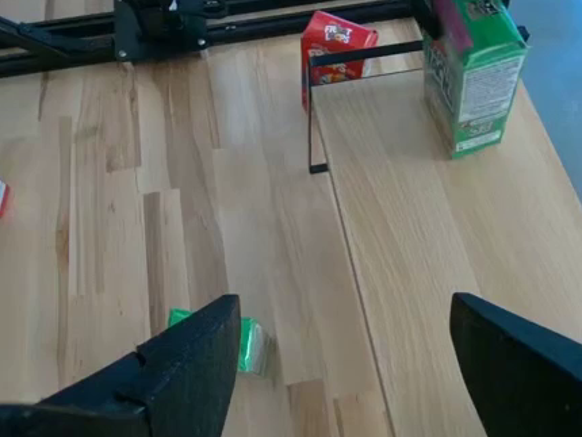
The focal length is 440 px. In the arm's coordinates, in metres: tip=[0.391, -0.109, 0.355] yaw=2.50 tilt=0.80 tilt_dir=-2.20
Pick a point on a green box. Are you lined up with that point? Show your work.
Green box: at (473, 60)
Going straight down, the gripper lands at: (322, 411)
Error right in the picture ≈ 0.093 m
Error up in the picture ≈ 0.191 m
Picture right, in the arm's axes = (cos(yaw), sin(yaw)) = (cos(2.50), sin(2.50)) = (-0.801, 0.598)
Picture up, in the arm's axes = (-sin(yaw), cos(yaw)) = (-0.598, -0.801)
Move = error right · picture right + error up · picture up = 0.093 · (-0.801, 0.598) + 0.191 · (-0.598, -0.801) = (-0.189, -0.097) m
New position = tip + move = (0.391, -0.109) + (-0.189, -0.097) = (0.202, -0.206) m
Distance to move = √((-0.189)² + (-0.097)²) = 0.212 m
Lined up (within 0.02 m)? 0.212 ≥ 0.02, so no
